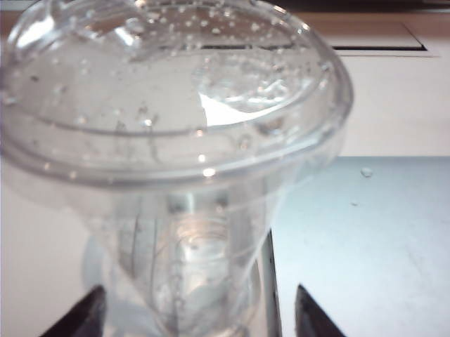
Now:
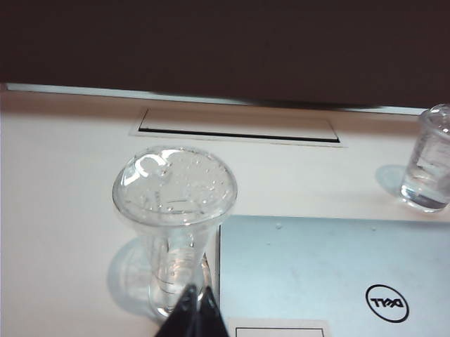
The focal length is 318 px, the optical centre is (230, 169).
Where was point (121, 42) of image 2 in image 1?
out of view
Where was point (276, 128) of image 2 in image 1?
[331, 37]
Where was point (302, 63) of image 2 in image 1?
out of view
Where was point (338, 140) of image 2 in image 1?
[424, 48]
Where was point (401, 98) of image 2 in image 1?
out of view
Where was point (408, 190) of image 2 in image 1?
out of view
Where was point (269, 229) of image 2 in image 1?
[353, 178]
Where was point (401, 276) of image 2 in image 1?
out of view
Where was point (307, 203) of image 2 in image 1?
[399, 136]
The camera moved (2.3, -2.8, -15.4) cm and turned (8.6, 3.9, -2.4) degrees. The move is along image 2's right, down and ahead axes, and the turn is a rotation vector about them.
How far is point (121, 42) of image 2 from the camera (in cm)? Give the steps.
In image 1: out of view, so can't triangulate
Estimated depth ≈ 61.4 cm
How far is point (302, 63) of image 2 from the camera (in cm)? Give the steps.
In image 1: out of view, so can't triangulate
Estimated depth ≈ 64.5 cm
